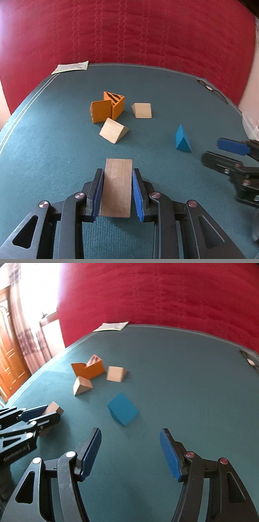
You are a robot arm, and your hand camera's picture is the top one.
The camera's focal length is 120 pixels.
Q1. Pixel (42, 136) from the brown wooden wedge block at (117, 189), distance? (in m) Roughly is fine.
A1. 0.15 m

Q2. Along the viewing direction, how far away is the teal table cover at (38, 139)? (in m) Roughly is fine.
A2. 0.16 m

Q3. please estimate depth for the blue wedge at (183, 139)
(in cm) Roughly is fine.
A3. 16 cm

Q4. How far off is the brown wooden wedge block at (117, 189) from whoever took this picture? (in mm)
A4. 102 mm

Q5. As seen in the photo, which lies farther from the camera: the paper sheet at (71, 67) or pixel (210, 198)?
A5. The paper sheet at (71, 67)

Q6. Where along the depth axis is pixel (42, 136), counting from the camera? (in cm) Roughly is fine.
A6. 16 cm

